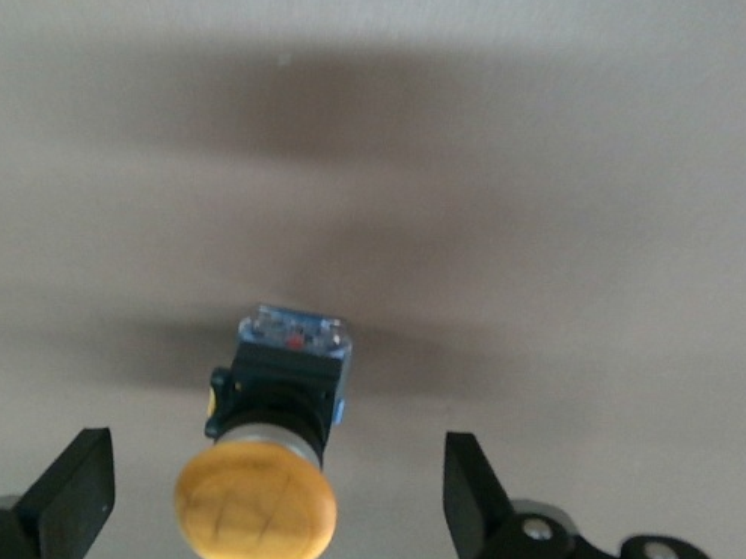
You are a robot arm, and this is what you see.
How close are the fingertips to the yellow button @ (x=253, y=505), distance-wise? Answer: Close to 3.2cm.
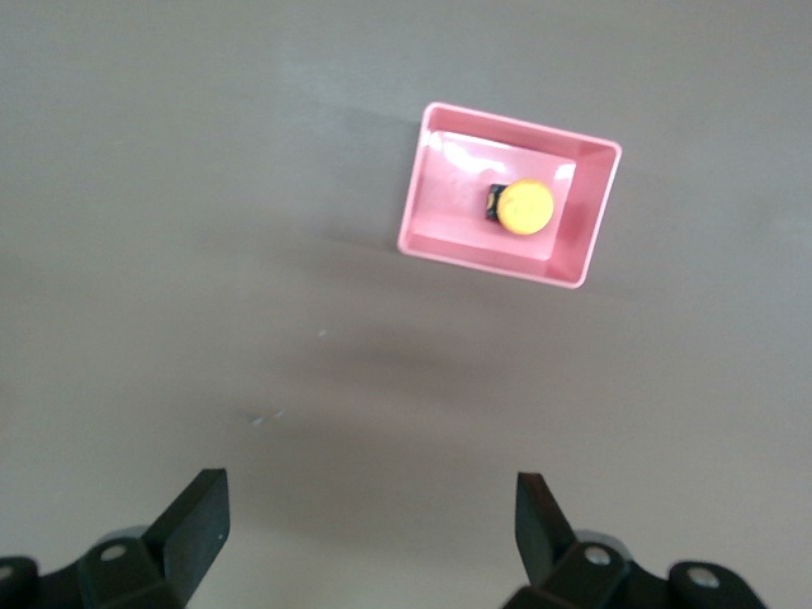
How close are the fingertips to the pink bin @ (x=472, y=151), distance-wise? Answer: Close to 32.3cm.
